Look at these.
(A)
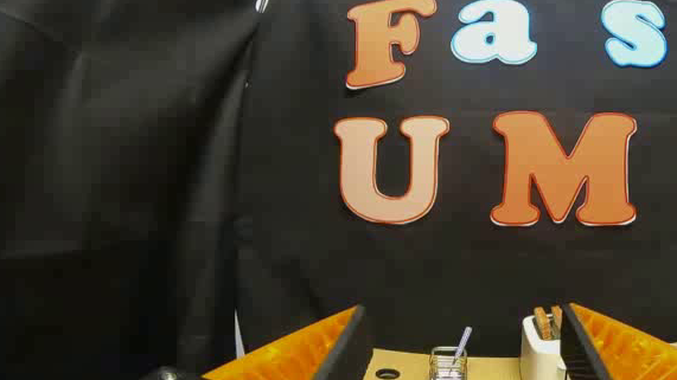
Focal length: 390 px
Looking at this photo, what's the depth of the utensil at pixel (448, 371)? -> 68.1 cm
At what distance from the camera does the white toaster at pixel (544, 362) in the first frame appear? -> 53.7 cm
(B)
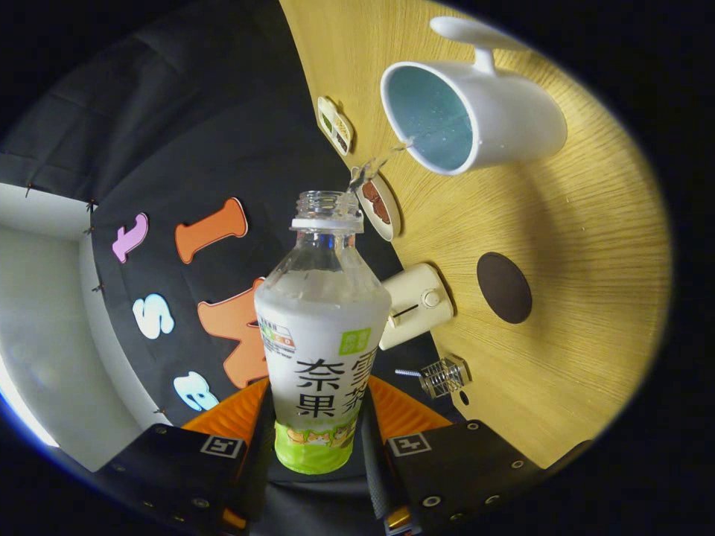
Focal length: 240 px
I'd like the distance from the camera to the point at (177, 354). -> 71.6 cm
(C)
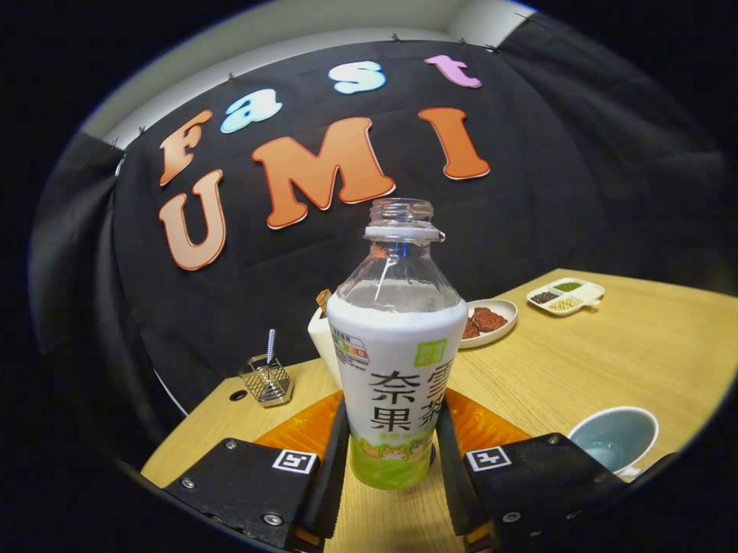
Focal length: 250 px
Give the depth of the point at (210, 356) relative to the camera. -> 66.1 cm
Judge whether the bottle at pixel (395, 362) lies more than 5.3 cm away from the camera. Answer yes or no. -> Yes
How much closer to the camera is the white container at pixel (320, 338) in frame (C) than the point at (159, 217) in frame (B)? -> 36.8 cm
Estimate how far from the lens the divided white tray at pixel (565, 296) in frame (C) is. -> 42.6 cm
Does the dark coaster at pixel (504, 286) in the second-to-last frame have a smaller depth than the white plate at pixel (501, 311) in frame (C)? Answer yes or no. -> Yes
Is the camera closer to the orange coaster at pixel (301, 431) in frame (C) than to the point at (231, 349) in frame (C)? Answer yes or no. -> Yes
